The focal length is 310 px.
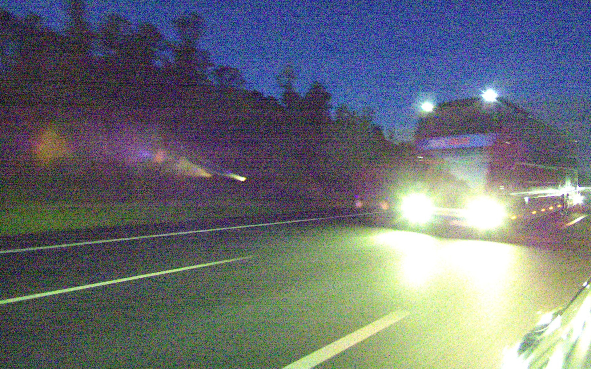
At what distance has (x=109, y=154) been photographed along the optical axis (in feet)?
57.1

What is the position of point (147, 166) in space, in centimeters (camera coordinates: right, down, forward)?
(-823, -80, 1751)

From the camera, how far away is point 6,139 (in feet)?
50.0

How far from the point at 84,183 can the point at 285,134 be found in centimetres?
1701

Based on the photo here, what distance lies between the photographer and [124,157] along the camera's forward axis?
17555 mm

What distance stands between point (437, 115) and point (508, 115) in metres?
2.06

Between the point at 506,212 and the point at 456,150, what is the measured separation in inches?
82.9

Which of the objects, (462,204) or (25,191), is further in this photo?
(25,191)

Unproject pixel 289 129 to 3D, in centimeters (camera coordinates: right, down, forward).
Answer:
(-21, -448, 2781)

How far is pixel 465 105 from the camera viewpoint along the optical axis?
9.22 m

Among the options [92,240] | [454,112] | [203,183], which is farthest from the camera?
[203,183]

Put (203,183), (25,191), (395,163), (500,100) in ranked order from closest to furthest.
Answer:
(500,100) → (25,191) → (203,183) → (395,163)

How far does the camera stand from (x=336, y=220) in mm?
12573

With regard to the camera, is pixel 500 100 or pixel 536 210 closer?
pixel 500 100

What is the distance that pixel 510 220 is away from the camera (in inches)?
341

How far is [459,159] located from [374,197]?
45.0ft

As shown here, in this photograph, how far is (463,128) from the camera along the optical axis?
10592mm

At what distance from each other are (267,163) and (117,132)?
34.7ft

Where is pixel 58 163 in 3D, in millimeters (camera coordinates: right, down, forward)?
(-11376, -831, 14922)

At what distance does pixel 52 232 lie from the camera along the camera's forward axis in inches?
371

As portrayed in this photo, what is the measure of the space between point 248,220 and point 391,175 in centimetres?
2220

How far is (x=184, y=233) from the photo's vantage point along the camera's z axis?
357 inches

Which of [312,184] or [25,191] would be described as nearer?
[25,191]
